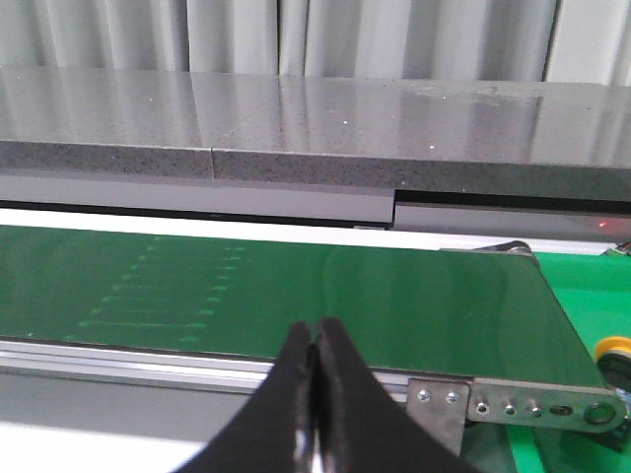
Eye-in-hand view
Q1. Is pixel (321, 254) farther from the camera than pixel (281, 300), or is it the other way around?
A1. pixel (321, 254)

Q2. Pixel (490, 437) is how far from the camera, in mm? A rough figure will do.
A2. 304

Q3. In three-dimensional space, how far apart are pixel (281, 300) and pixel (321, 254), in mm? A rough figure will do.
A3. 71

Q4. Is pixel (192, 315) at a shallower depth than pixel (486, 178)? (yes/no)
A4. yes

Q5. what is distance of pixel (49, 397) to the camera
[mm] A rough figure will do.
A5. 342

